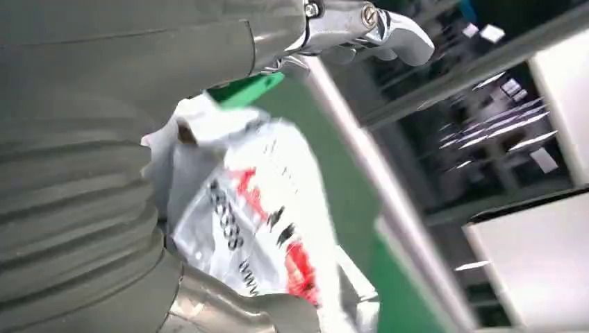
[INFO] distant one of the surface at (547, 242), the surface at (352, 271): the surface at (547, 242)
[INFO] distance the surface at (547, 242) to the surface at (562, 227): 14 centimetres
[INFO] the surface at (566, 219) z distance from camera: 202 centimetres
